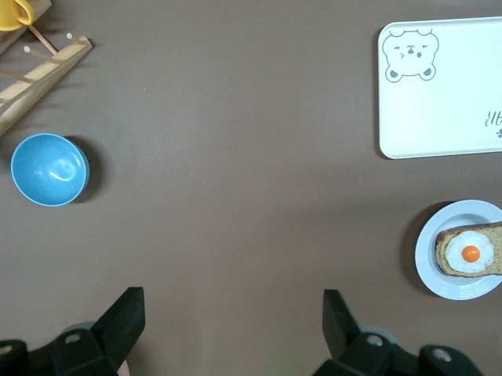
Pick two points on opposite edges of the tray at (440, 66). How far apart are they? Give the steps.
Actual size ≈ 26.5 cm
Edge pixels: (439, 20), (441, 154)
Apparent size = √((441 - 439)² + (154 - 20)²) = 134 px
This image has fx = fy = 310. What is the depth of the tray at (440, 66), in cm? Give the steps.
Depth = focal length × actual size / apparent size = 310 × 26.5 / 134 = 61.3 cm
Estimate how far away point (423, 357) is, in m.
0.096
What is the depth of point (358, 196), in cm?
64.2
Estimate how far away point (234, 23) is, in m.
0.585
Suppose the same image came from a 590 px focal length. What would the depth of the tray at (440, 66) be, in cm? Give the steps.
Depth = focal length × actual size / apparent size = 590 × 26.5 / 134 = 116.7 cm
